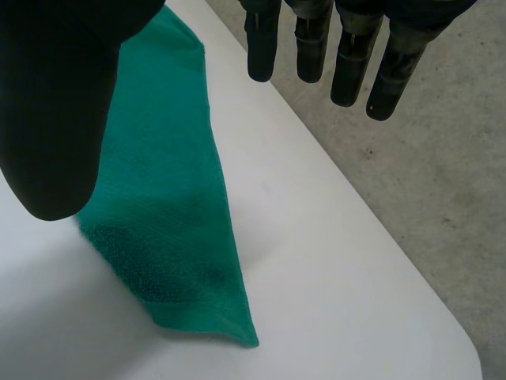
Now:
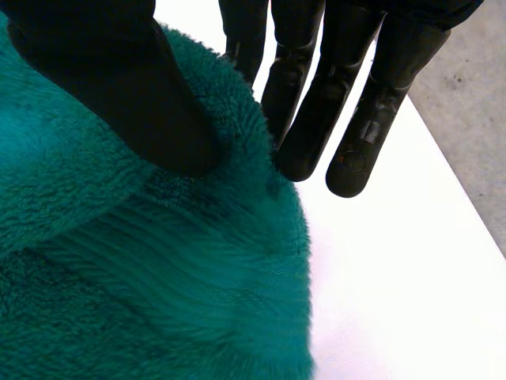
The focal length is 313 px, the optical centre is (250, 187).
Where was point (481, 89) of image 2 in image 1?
[386, 158]
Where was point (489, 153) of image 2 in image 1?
[402, 205]
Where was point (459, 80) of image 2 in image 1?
[371, 152]
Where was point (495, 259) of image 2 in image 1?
[423, 287]
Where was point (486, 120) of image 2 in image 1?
[395, 180]
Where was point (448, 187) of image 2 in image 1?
[379, 234]
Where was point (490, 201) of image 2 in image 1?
[410, 241]
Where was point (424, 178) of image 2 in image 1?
[361, 229]
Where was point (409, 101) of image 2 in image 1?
[337, 169]
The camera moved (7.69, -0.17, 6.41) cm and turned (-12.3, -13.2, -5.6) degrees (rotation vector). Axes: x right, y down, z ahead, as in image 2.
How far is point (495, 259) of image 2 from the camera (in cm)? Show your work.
Same point in image 1: (423, 287)
Lens distortion: small
With the camera's turn undone = (423, 287) rotated by (12.3, 13.2, 5.6) degrees = (510, 249)
Disparity in x = 510 - 495 = 15 px
Pixels from centre = 510 - 250 = 260 px
Depth = (focal length * move right - pixels from centre * move ahead) / disparity = (313 * 7.69 - 260 * 6.41) / 15 = (2406.97 - 1666.6) / 15 = 740.37 / 15 = 49.4 cm
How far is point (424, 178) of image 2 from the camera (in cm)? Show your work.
Same point in image 1: (361, 229)
Lens distortion: small
With the camera's turn undone = (361, 229) rotated by (12.3, 13.2, 5.6) degrees = (448, 178)
Disparity in x = 448 - 424 = 24 px
Pixels from centre = 448 - 250 = 198 px
Depth = (focal length * move right - pixels from centre * move ahead) / disparity = (313 * 7.69 - 198 * 6.41) / 24 = (2406.97 - 1269.18) / 24 = 1137.79 / 24 = 47.4 cm
